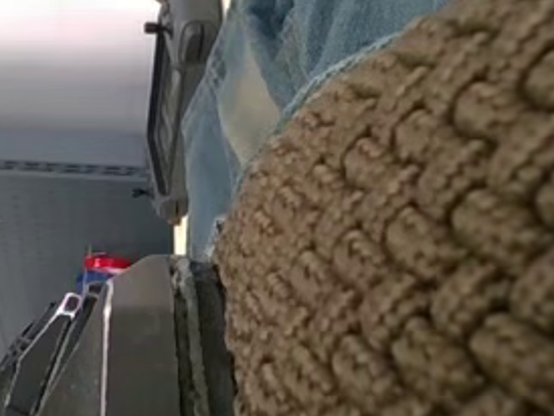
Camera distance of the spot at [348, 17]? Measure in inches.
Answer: Around 9.9 inches.
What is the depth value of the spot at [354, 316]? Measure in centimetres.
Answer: Approximately 6.1 centimetres.
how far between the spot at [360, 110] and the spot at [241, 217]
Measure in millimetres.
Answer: Best guess: 16 millimetres.
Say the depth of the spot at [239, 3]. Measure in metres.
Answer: About 0.340 metres from the camera.
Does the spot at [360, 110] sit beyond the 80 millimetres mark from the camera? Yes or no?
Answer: No
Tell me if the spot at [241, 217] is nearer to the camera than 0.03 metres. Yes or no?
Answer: No
